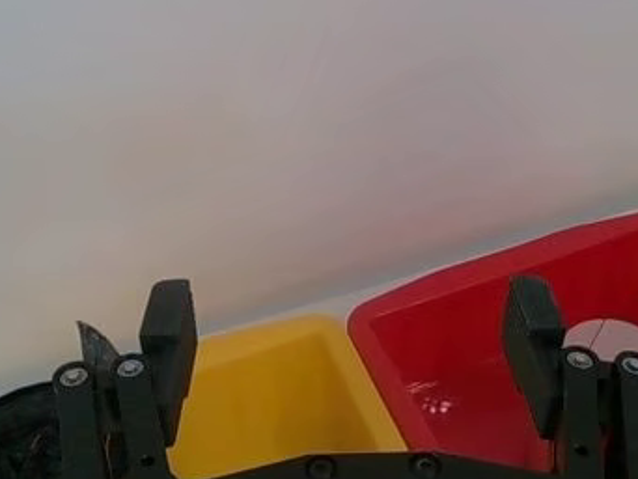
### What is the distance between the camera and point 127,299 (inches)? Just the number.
15.8

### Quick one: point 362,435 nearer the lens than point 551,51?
yes

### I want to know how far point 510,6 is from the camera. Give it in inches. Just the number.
14.2

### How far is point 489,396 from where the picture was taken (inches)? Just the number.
14.9

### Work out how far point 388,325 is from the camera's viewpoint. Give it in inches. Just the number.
13.3

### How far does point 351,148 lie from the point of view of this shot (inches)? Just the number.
15.2

